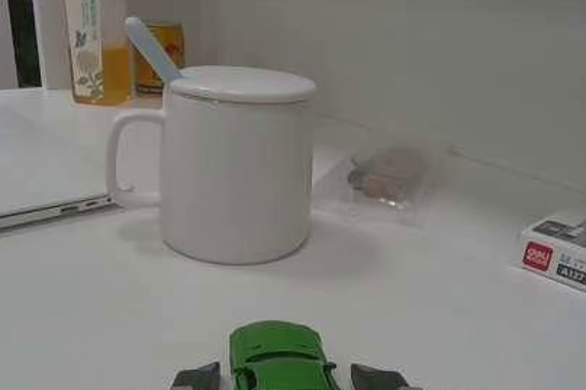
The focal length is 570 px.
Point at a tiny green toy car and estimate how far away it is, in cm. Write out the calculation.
Location: (287, 377)
Opposite edges: (234, 377), (334, 377)
Span in the image = 334 - 234 = 100 px
True span ≈ 3.6 cm
Distance = focal length × true span / span in the image = 570 × 3.6 / 100 = 20.5 cm
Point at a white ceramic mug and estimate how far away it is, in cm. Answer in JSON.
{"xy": [234, 163], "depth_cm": 29.6}
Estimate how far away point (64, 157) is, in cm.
44.9
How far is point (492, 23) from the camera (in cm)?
50.0
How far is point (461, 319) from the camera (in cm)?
28.2
